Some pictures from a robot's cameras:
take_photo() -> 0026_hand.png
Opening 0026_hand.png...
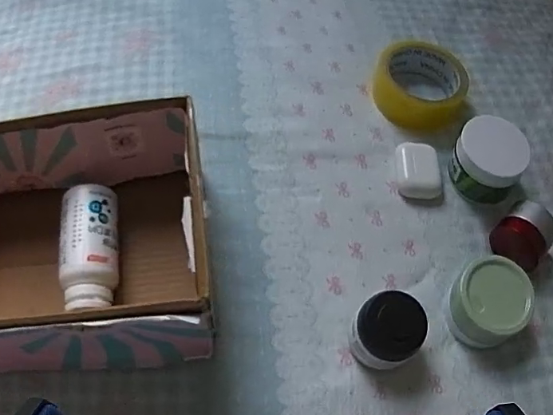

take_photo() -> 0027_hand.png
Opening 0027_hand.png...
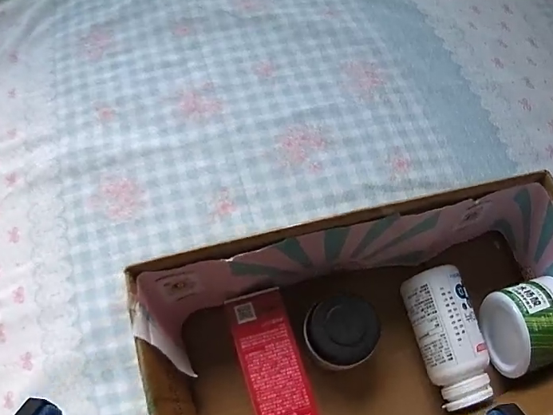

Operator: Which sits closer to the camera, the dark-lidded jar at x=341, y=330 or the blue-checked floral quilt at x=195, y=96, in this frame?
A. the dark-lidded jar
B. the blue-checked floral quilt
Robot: A. the dark-lidded jar
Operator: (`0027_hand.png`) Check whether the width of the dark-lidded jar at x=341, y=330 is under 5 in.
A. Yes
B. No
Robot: A. Yes
